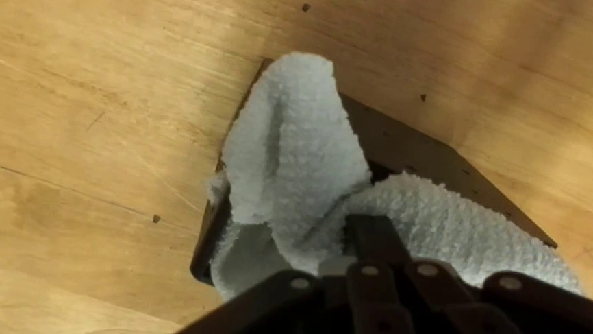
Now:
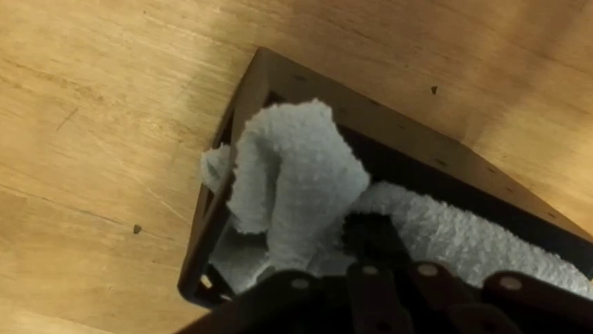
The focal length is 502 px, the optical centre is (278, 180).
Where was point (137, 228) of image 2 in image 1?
[156, 218]
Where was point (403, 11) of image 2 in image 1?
[394, 26]
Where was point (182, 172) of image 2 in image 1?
[196, 168]
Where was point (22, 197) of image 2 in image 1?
[55, 188]
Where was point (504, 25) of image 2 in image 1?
[487, 39]
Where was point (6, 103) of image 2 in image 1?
[42, 106]
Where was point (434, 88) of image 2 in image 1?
[423, 96]
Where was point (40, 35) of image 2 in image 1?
[73, 47]
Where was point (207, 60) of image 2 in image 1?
[218, 69]
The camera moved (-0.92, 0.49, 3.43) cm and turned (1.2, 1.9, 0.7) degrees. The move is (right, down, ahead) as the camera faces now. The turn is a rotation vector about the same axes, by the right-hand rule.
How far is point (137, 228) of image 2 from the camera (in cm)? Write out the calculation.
In image 1: (156, 218)
Lens distortion: small
Corrected for the turn = (156, 218) rotated by (-1.2, -1.9, -0.7) degrees = (139, 231)
Parallax in y = 231 - 228 = 3 px, too small to triangulate
Depth: about 30.8 cm
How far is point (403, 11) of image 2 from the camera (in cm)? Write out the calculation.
In image 1: (394, 26)
Lens distortion: small
Corrected for the turn = (394, 26) rotated by (-1.2, -1.9, -0.7) degrees = (374, 37)
Parallax in x = 374 - 403 = -29 px
Pixels from centre = 374 - 278 = 96 px
Depth = (focal length * move right - pixels from centre * move ahead) / parallax = (502 * (-0.92) - 96 * 3.43) / (-29) = (-461.84 - 329.28) / (-29) = -791.12 / (-29) = 27.3 cm
